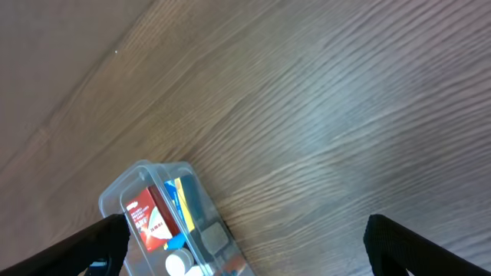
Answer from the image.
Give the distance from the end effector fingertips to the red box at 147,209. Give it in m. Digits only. 0.34
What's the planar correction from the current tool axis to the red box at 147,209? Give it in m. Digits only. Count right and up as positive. (-0.15, -0.19)
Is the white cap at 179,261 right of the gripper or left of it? left
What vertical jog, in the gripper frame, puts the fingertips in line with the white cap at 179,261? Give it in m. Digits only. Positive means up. -0.21
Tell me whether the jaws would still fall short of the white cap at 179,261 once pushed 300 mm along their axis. No
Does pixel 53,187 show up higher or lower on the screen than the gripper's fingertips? Higher
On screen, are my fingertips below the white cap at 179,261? No
